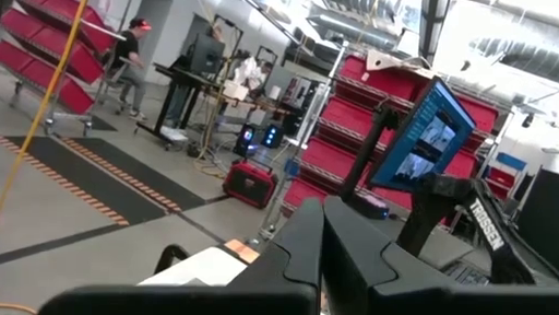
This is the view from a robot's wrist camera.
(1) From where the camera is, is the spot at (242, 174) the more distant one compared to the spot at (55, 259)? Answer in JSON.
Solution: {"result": true}
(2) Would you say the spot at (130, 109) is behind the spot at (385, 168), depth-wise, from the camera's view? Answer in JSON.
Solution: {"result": true}
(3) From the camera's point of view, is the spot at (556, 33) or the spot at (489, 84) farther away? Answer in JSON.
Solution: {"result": "spot at (489, 84)"}
